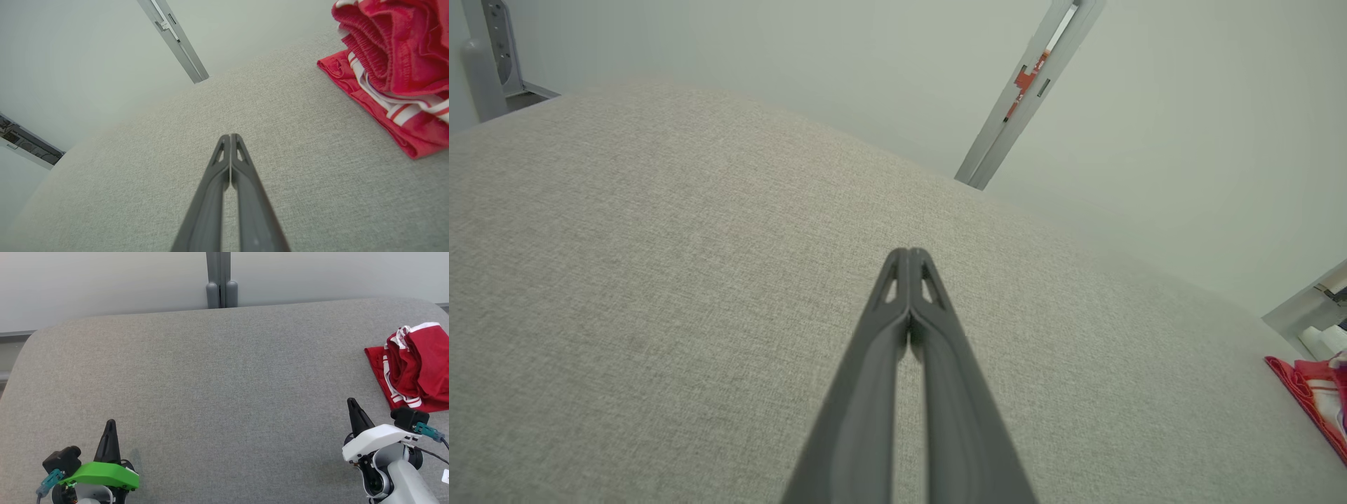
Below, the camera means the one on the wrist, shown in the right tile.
What's the spatial distance between the spot at column 535, row 195 and the spot at column 950, row 164 (centimetres)? A rough figure will do. Digits only.

67

Which of the spot at column 1258, row 22 or the spot at column 761, row 335 is the shorter distance from the camera?

spot at column 761, row 335

How far away from the viewer does the spot at column 535, row 195 sit (centimetres)? A rough figure will do. Digits only.

20

Tell me if the spot at column 723, row 73 is nearer to the camera than 200 centimetres. Reply YES or NO.

YES.

Can you see whether the spot at column 980, row 133 or the spot at column 1045, row 397 is farther from the camera?

spot at column 980, row 133

What's the distance to the spot at column 950, row 164 from the camera position (centimetres)? A rough figure will do. Digits only.

76

distance the spot at column 1258, row 22 and the spot at column 1045, row 397
I need it in centimetres. A rough figure will do. Digits only.

79

